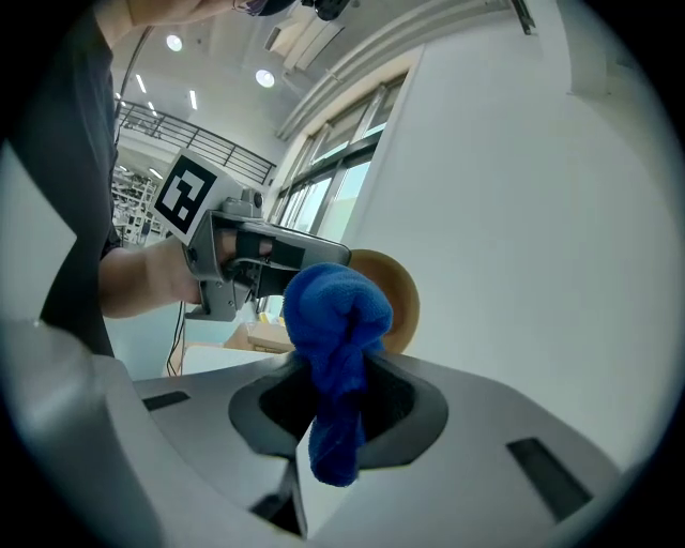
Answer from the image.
Question: Which is closer to where the photo was taken from, the spot at (470, 248) or the spot at (254, 153)? Answer in JSON.
Answer: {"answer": "spot at (470, 248)"}

Question: I wonder if the spot at (370, 240) is further away from the camera than the spot at (329, 120). Answer in JSON.
Answer: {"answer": false}

Question: How far is the spot at (345, 131) from where the picture was taken, in metres? Answer in JSON.
Answer: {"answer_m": 2.55}

Question: Who is nearer to the camera, the spot at (244, 334) or the spot at (241, 180)? Answer in JSON.
Answer: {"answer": "spot at (244, 334)"}

